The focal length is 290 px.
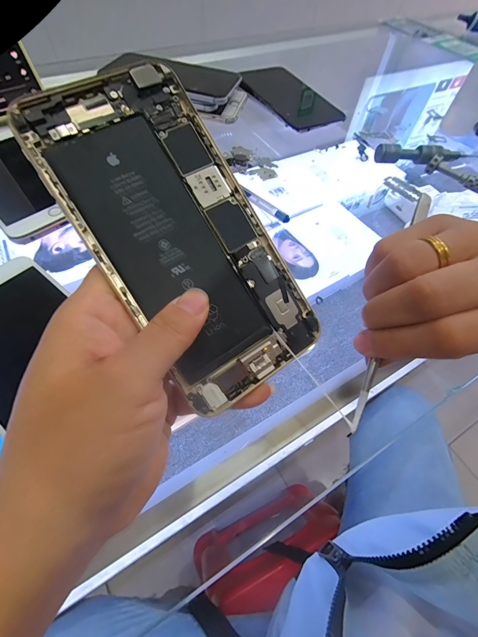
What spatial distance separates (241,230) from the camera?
14.5 cm

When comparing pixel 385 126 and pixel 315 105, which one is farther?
pixel 385 126

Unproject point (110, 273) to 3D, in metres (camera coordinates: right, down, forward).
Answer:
(-0.056, -0.019, 0.125)

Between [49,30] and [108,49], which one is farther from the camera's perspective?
[108,49]

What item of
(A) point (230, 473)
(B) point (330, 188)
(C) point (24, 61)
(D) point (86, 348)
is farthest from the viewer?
(B) point (330, 188)

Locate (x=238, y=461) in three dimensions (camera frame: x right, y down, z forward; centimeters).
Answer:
(0.0, 8.0, 15.7)

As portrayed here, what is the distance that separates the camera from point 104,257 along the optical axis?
126 millimetres

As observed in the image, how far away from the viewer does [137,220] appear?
0.131 metres

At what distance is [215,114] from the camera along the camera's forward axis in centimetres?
33.2

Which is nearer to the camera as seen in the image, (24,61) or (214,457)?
(214,457)

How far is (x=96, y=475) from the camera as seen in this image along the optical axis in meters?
0.081

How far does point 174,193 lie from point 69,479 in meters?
0.121

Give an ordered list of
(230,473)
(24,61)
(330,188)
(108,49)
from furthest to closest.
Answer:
(108,49) → (330,188) → (24,61) → (230,473)

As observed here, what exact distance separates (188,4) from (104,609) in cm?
178.0

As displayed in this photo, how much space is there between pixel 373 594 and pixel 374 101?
253.5 cm

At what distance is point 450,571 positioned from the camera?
0.152 meters

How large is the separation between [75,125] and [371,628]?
317 millimetres

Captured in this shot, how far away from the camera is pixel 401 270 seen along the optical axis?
0.125 metres

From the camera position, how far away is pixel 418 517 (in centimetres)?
23.3

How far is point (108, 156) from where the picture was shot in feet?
0.426

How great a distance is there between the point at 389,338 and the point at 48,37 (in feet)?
5.134

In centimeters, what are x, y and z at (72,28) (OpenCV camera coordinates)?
(-63.7, -110.6, 111.4)

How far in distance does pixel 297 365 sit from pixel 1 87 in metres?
0.483
